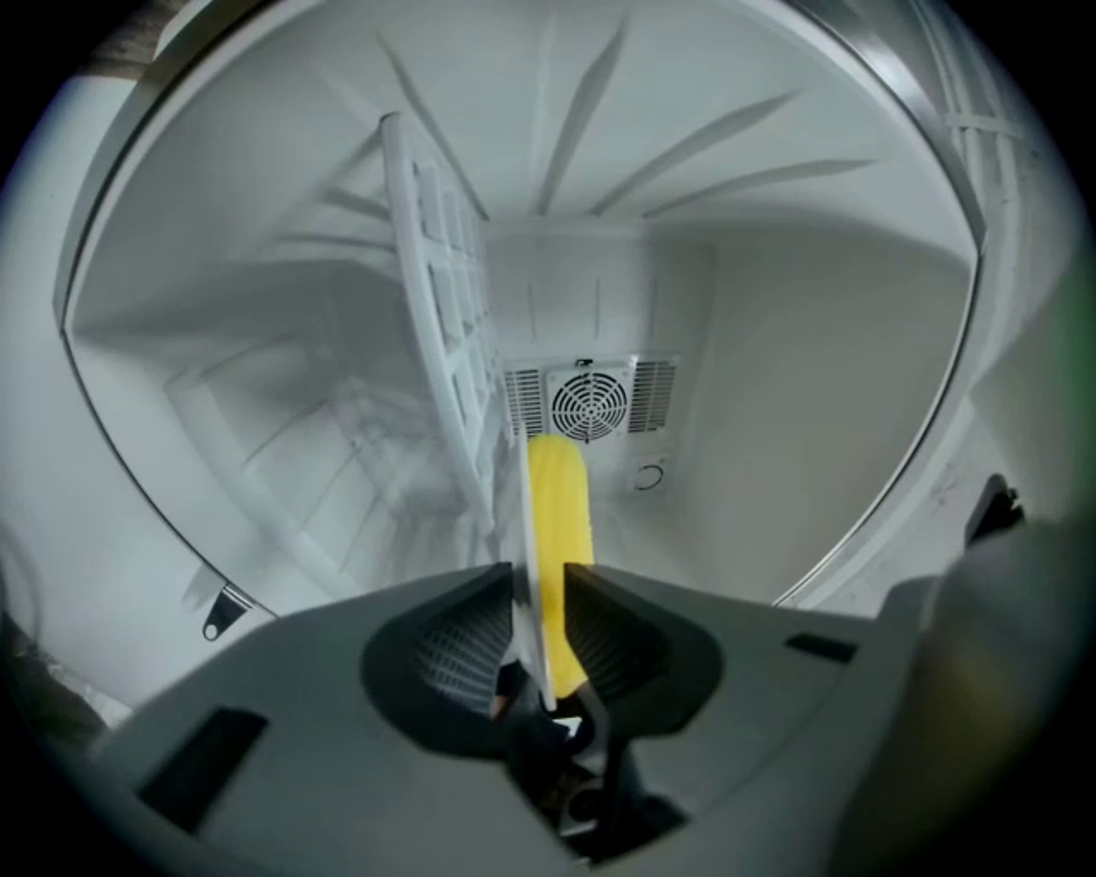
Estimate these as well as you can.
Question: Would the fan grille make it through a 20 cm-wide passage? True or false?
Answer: true

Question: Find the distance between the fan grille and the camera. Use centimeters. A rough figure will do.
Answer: 26 cm

